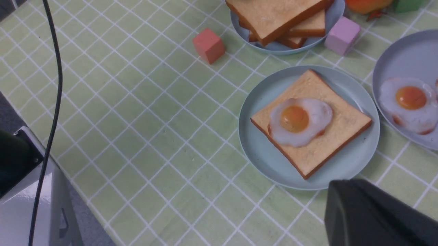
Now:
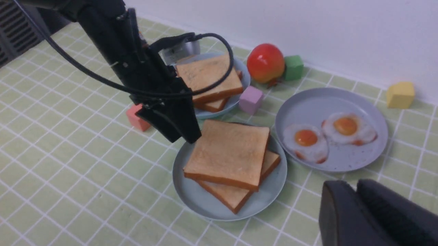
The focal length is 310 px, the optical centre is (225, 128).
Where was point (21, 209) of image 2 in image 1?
[89, 133]
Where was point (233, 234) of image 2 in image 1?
[300, 201]
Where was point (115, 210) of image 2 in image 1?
[178, 151]
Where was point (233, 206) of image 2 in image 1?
[304, 172]
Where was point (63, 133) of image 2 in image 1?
[128, 54]
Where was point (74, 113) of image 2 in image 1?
[139, 32]
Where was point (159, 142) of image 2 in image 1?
[227, 80]
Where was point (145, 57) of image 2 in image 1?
moved
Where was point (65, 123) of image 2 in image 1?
[129, 43]
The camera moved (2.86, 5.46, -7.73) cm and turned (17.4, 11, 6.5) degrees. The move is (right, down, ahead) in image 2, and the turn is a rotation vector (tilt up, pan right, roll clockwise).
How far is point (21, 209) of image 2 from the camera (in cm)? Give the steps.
Match in image 1: (89, 133)
Lens distortion: small
Without the rotation = (89, 133) rotated by (-17.4, -11, -6.5) degrees = (5, 260)
Parallax in y = 260 - 209 = 51 px
Pixels from centre = 260 - 128 = 132 px
Depth = (focal length * move down - pixels from centre * move ahead) / parallax = (310 * 5.46 - 132 * (-7.73)) / 51 = (1692.6 - (-1020.36)) / 51 = 2712.96 / 51 = 53.2 cm
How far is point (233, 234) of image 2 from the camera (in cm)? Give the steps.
Match in image 1: (300, 201)
Lens distortion: small
Without the rotation = (300, 201) rotated by (-17.4, -11, -6.5) degrees = (258, 300)
Parallax in y = 300 - 234 = 66 px
Pixels from centre = 300 - 128 = 172 px
Depth = (focal length * move down - pixels from centre * move ahead) / parallax = (310 * 5.46 - 172 * (-7.73)) / 66 = (1692.6 - (-1329.56)) / 66 = 3022.16 / 66 = 45.8 cm
